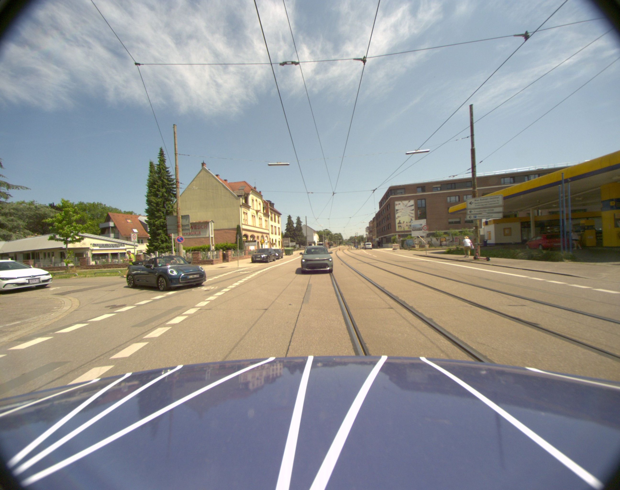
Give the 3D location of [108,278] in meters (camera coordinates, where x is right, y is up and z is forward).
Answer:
(-14.09, -2.17, 15.11)

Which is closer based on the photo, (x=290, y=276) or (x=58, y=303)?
(x=58, y=303)

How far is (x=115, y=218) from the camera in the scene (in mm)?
51656

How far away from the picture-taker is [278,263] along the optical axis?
23.9 m

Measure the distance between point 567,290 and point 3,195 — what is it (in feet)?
256

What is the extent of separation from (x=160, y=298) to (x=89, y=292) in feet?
15.9

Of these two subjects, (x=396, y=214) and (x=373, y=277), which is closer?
(x=373, y=277)

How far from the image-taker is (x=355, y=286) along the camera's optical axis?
8471mm

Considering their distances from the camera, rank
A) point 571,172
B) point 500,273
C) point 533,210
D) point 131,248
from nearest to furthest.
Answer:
point 500,273, point 571,172, point 533,210, point 131,248

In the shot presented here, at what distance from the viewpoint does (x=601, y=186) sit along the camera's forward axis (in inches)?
615

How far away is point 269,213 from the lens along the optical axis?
52809 mm

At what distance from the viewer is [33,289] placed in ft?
35.4

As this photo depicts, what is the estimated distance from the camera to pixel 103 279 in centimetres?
1498

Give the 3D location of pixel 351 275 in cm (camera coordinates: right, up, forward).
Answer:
(207, -146, 1115)

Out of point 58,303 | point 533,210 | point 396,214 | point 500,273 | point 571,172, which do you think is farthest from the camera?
point 396,214

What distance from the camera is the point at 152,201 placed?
35.4m

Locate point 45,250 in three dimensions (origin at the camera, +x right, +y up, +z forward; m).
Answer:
(-34.49, -0.41, 28.23)

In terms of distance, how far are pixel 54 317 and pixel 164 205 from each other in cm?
3771

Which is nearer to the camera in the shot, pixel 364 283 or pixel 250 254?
pixel 364 283

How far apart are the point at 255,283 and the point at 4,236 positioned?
2241 inches

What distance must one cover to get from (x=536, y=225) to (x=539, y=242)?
11.4 meters

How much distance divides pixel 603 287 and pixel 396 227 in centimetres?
5694

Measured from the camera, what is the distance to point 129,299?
26.0 feet
